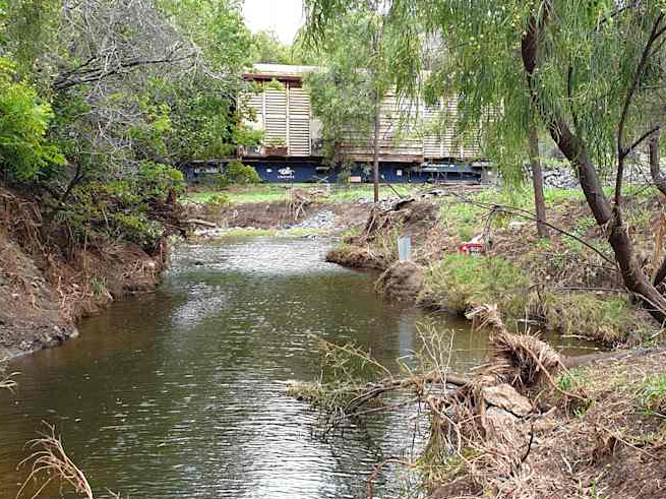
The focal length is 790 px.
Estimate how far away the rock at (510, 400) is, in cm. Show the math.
Endpoints: (482, 389), (533, 409)
True size ~ 42.0 cm
Size in the image = sqrt((533 - 482)**2 + (409 - 389)**2) = 55 px
Distance from the camera = focal length * true size / size in the image = 790 * 42.0 / 55 = 603.3 cm
